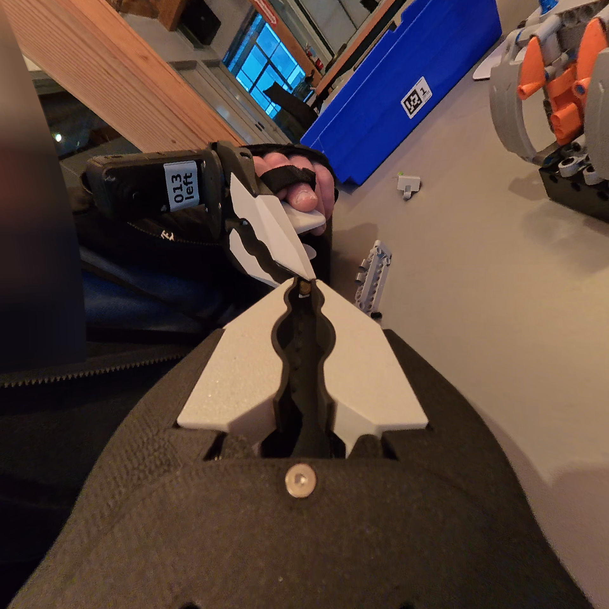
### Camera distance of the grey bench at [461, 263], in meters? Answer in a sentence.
Looking through the camera, the grey bench at [461, 263] is about 0.193 m away.

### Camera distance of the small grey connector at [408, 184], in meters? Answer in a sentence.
Looking through the camera, the small grey connector at [408, 184] is about 0.289 m away.

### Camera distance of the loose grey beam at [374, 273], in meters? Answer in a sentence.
Looking through the camera, the loose grey beam at [374, 273] is about 0.244 m away.

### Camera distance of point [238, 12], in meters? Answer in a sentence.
Looking through the camera, point [238, 12] is about 4.485 m away.

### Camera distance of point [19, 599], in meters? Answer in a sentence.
Looking through the camera, point [19, 599] is about 0.039 m away.

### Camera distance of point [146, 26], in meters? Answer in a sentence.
Looking through the camera, point [146, 26] is about 3.593 m away.

